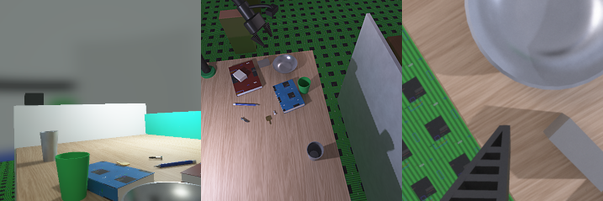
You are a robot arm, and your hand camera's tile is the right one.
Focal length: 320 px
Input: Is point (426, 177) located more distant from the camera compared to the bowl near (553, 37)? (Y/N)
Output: Y.
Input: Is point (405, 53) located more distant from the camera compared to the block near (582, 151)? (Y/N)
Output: Y.
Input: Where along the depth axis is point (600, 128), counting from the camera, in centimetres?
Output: 32.5cm.
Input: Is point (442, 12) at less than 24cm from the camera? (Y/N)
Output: N.
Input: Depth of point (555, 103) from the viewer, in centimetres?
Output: 32.2cm.
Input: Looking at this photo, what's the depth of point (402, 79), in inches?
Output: 42.4in.
